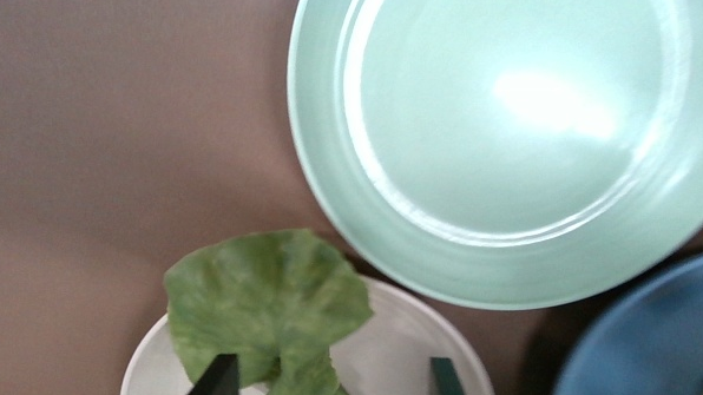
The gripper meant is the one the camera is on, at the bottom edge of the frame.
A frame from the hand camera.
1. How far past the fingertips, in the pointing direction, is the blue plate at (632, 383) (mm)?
87
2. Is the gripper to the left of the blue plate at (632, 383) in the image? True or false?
true
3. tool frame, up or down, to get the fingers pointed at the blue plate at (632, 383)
down
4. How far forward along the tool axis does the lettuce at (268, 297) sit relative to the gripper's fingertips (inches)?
1.4
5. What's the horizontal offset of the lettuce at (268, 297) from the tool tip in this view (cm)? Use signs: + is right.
-3.0
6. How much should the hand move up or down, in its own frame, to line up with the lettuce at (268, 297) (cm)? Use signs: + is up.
2.4
